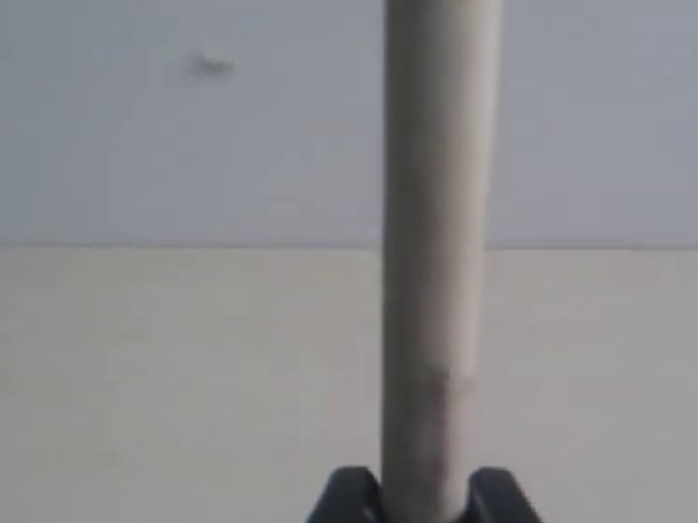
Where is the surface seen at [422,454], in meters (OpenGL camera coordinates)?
(0.008, -0.020, -0.095)

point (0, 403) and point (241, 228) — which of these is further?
point (241, 228)

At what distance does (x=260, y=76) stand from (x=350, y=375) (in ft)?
0.590

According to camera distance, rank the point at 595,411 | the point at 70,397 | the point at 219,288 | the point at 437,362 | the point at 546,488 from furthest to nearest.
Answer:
1. the point at 219,288
2. the point at 70,397
3. the point at 595,411
4. the point at 546,488
5. the point at 437,362

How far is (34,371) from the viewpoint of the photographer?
0.518 meters

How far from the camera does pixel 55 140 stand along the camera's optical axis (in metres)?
0.588

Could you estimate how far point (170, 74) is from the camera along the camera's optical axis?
547mm

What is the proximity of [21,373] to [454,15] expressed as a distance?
486mm

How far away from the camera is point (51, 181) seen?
60.6cm

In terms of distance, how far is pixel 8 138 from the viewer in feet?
1.948

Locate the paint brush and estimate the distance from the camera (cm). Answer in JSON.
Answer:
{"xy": [444, 206], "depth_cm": 8.4}

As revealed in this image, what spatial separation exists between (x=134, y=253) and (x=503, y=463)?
0.997ft

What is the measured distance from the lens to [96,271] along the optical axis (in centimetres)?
59.9

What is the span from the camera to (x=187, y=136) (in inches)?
22.35

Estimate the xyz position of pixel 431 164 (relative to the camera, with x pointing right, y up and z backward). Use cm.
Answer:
(0.7, 0.9, -8.2)

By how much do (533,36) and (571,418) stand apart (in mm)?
198

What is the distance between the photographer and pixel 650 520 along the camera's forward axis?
37.9cm

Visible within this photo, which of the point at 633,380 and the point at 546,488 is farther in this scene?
the point at 633,380
